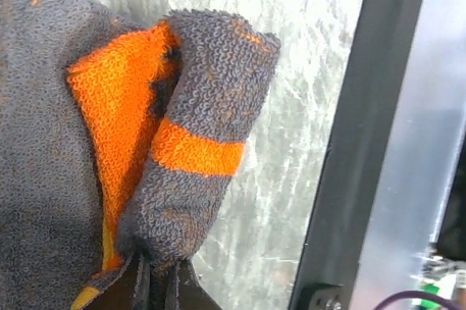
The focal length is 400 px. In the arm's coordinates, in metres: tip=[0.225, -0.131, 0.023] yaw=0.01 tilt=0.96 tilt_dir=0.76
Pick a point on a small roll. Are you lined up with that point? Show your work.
Small roll: at (202, 137)
Where the gripper would land if lowered straight down: (132, 244)
Error right in the image ≈ -0.008 m (measured in the arm's xy plane; from this camera angle, the point appears right of the landing spot)
Error up in the image ≈ 0.047 m
Image right, in the arm's axes = (cos(yaw), sin(yaw)) = (cos(0.01), sin(0.01)) = (1.000, 0.010)
Image up, in the arm's axes = (-sin(yaw), cos(yaw)) = (-0.010, 1.000)
Move = error right × image right + error up × image up = -0.008 × (1.000, 0.010) + 0.047 × (-0.010, 1.000) = (-0.008, 0.047) m
Goal = tip + move = (0.225, -0.131) + (-0.008, 0.047) = (0.217, -0.084) m
Distance to move = √((-0.008)² + 0.047²) = 0.048 m
Lined up (within 0.02 m)? 0.048 ≥ 0.02, so no
